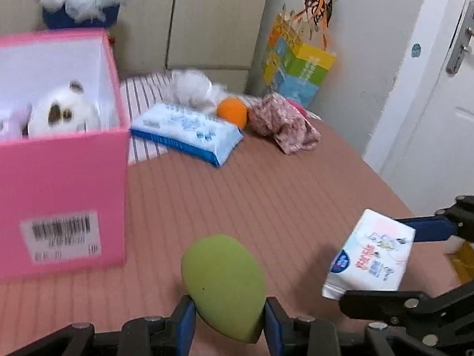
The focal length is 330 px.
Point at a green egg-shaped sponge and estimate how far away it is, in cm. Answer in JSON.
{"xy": [223, 280], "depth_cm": 14.2}
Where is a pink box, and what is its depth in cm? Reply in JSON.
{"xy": [25, 207], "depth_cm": 16.1}
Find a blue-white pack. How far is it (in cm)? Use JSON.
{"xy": [189, 131], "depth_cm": 35.3}
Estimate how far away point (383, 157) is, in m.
0.783
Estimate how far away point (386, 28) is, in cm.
60.3
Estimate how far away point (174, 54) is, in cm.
100.3
